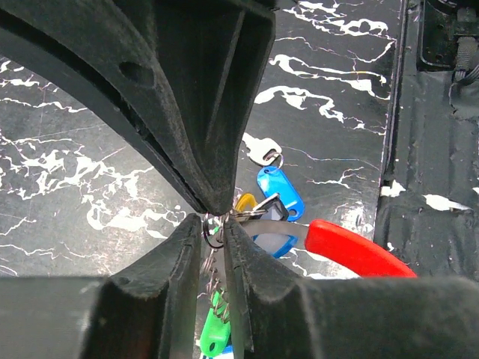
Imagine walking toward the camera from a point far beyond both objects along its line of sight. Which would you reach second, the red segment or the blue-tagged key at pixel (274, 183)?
the red segment
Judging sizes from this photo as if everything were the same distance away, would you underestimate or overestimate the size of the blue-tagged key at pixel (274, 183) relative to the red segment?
underestimate
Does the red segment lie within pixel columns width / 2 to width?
yes
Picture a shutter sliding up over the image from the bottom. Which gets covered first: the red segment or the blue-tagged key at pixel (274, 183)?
the red segment
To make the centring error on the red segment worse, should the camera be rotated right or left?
left
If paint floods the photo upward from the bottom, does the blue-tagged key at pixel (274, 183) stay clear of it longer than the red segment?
yes
